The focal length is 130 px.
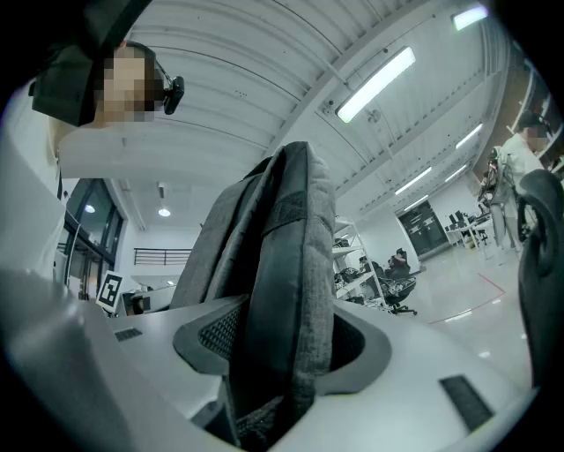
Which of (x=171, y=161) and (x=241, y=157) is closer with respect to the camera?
(x=171, y=161)

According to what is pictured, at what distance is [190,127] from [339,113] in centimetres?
158.0

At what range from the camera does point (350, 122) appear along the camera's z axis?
147.0 cm

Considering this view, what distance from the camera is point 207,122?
3.616 ft

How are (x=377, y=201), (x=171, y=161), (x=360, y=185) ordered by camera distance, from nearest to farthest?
(x=171, y=161), (x=360, y=185), (x=377, y=201)

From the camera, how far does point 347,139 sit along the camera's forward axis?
1.732 m

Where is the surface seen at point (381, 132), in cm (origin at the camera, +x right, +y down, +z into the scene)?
(165.3, -160.6, 166.5)

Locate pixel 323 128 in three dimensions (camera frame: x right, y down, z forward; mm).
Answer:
(550, -1346, 1519)

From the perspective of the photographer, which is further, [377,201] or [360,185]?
[377,201]

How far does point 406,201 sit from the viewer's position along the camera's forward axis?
404.4cm

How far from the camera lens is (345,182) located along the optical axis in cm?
276.4

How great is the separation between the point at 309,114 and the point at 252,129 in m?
0.674

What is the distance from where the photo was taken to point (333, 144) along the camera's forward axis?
5.876ft

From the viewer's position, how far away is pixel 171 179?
130.3 centimetres

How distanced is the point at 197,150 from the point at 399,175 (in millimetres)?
4456

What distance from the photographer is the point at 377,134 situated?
1.698 meters

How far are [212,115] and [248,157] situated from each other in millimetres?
717
